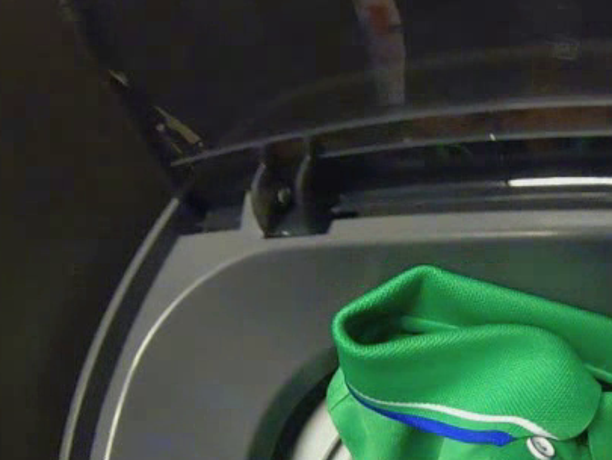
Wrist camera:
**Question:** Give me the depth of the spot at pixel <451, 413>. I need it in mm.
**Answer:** 133 mm

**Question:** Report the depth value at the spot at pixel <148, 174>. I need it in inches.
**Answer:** 11.6 in

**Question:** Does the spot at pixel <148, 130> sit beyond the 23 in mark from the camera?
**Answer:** No

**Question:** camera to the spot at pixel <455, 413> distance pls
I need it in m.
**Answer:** 0.132 m

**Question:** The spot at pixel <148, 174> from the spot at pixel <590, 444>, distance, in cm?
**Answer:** 27.8 cm

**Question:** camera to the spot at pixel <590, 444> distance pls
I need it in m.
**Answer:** 0.117 m

